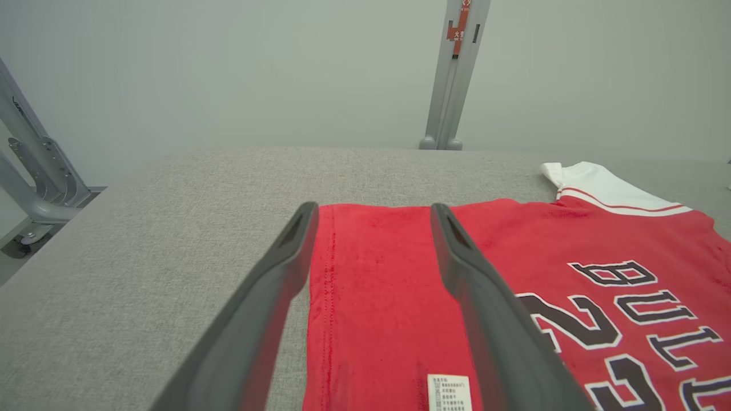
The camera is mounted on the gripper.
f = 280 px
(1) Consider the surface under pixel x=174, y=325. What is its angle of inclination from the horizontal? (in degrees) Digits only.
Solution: 0
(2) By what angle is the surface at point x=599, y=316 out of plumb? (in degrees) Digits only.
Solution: 83
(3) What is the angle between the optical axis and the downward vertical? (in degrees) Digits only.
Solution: 49
